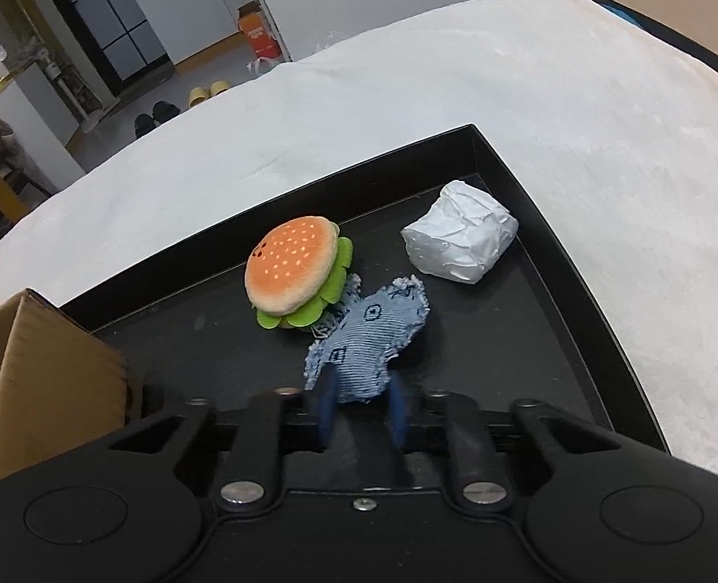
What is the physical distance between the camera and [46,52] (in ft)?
6.257

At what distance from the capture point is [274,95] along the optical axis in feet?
1.362

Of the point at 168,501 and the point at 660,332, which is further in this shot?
the point at 660,332

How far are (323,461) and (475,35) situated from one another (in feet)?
1.312

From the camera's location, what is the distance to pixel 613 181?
0.197 meters

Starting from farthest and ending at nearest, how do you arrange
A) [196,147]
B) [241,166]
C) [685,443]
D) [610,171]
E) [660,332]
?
[196,147], [241,166], [610,171], [660,332], [685,443]

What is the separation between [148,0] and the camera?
5.719ft

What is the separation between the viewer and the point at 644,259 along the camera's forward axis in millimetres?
165

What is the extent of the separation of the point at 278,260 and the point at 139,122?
2021mm

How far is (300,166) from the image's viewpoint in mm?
312

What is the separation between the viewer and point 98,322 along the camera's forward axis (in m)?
0.263

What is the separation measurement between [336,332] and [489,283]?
7.4 cm

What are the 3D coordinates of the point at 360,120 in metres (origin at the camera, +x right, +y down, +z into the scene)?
(0.001, -0.142, 0.323)

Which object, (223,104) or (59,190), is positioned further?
(59,190)

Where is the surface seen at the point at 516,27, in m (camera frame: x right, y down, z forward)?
(0.159, -0.266, 0.333)

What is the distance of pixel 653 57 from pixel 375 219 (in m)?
0.289

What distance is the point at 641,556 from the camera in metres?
0.037

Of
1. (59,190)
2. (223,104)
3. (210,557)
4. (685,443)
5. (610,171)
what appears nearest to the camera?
(210,557)

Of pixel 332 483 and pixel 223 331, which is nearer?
pixel 332 483

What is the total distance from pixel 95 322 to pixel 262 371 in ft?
0.531

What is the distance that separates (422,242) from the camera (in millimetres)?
183

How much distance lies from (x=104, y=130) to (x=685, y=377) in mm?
2908

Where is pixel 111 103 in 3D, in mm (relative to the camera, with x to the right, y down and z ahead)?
(-1878, -1397, 2472)
